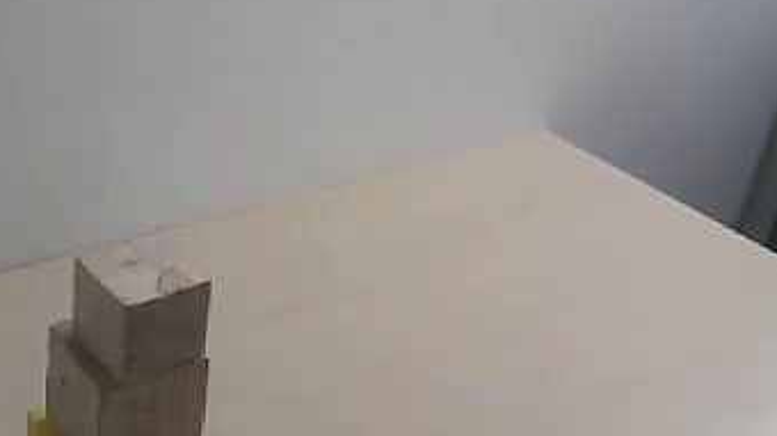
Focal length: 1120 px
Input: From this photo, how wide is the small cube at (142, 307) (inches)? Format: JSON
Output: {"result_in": 2.1}
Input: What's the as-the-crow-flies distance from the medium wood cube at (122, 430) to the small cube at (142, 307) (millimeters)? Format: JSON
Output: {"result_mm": 60}
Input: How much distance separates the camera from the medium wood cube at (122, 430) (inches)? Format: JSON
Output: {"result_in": 18.0}
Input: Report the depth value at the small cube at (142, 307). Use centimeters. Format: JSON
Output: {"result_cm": 43.1}
